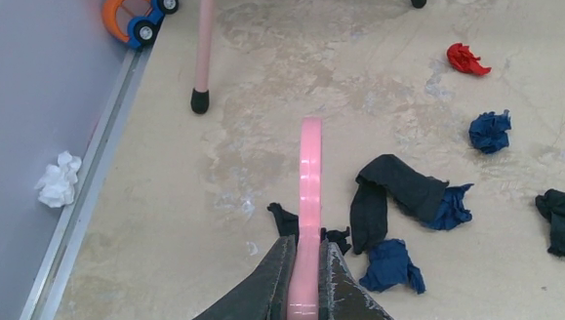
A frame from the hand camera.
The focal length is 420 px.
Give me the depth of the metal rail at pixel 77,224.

0.440 m

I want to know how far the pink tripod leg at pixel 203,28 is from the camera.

0.432 m

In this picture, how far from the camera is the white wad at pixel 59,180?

0.460 m

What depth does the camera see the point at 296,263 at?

0.117 m

